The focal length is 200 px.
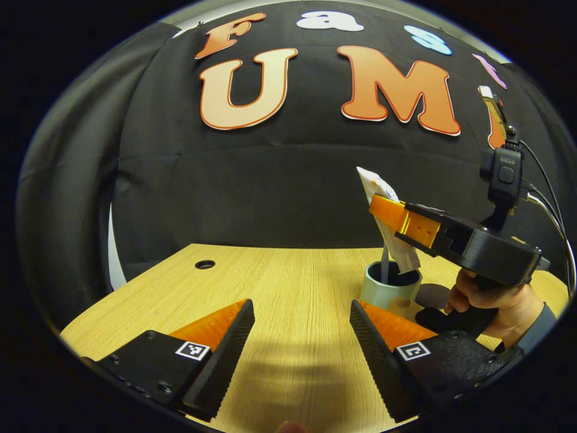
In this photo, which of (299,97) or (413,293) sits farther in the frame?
(299,97)

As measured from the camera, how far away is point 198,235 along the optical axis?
0.602 metres

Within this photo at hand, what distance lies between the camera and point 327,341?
0.720ft

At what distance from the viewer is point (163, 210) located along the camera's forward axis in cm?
55.8

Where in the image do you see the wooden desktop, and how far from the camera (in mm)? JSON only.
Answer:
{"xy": [286, 283], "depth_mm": 392}

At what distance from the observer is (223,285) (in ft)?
1.240

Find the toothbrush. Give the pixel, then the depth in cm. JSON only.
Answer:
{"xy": [384, 264], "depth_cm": 25.6}

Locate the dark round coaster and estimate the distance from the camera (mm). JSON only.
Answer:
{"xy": [433, 294], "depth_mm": 278}

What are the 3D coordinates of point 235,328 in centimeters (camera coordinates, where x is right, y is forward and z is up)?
(-3.3, 9.6, -7.7)

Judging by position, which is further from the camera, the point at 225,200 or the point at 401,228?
the point at 225,200

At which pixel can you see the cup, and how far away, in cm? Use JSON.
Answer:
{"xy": [393, 287], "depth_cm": 19.8}

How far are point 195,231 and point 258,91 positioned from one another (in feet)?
1.746

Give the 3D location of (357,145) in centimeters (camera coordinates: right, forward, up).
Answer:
(17.8, 45.1, 21.2)

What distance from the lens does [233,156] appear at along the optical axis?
50.4 cm

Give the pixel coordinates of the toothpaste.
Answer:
[388, 229]

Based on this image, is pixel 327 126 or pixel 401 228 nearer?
pixel 401 228

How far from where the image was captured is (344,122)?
17.06 inches

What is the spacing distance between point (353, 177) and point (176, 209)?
563 millimetres

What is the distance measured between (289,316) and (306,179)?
37.5 cm

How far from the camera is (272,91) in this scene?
1.379 ft

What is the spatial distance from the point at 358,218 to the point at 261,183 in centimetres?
29.6

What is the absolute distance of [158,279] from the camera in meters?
0.374
